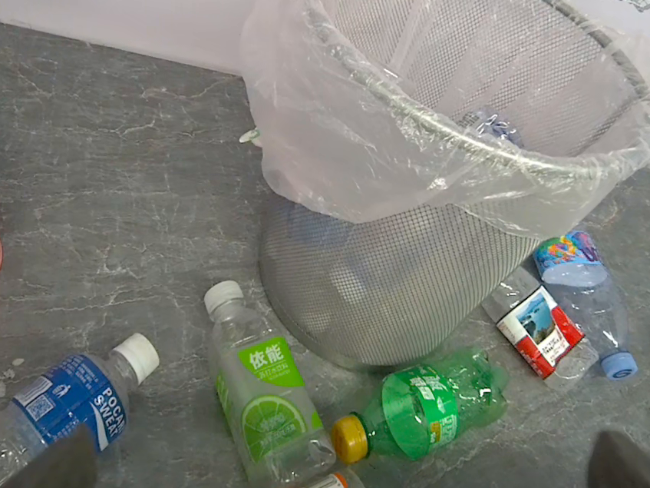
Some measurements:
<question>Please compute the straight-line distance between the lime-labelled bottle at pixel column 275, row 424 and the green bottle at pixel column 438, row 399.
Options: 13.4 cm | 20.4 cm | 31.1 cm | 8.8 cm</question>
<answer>13.4 cm</answer>
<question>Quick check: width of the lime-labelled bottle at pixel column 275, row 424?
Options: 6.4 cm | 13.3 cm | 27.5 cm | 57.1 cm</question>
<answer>6.4 cm</answer>
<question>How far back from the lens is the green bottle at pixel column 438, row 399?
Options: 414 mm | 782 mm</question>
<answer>414 mm</answer>
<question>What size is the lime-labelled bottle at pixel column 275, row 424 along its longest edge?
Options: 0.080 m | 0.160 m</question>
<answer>0.160 m</answer>
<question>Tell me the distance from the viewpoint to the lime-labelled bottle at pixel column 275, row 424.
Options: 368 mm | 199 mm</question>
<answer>368 mm</answer>
